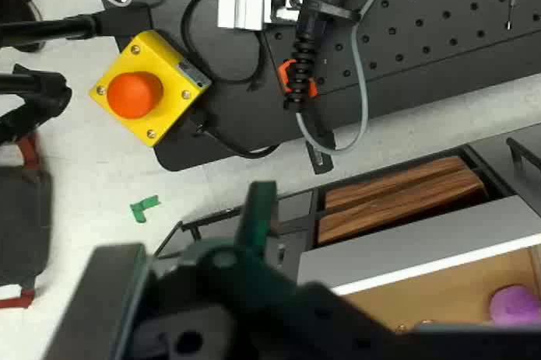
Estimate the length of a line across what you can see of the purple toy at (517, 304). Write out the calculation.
Actual span ~ 7.1 cm
Edges: (490, 308), (539, 302)
Apparent span = sqrt((539 - 490)**2 + (308 - 302)**2) = 49 px
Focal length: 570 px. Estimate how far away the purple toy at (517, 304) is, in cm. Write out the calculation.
Distance = focal length * actual span / apparent span = 570 * 7.1 / 49 = 82.6 cm
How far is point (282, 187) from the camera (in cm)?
138.3
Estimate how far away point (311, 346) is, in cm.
8.4
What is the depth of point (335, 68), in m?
0.629
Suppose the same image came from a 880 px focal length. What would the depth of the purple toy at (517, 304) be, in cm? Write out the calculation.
Distance = focal length * actual span / apparent span = 880 * 7.1 / 49 = 127.5 cm
